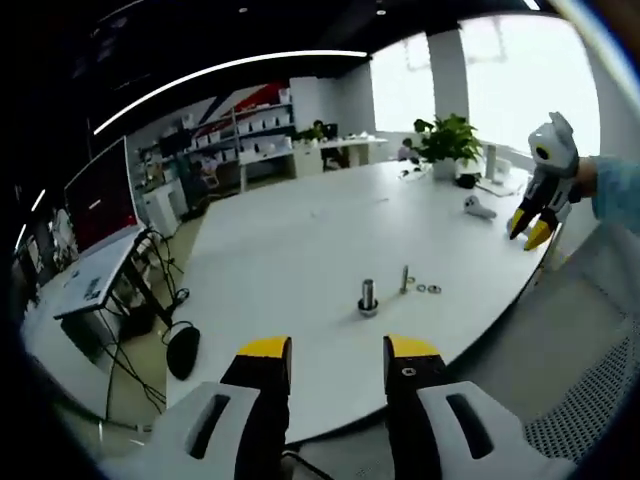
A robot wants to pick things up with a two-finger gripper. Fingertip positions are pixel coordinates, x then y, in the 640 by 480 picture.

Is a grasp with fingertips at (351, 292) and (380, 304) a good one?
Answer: Yes

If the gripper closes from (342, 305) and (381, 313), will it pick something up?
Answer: No

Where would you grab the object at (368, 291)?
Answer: [[349, 292], [386, 299]]

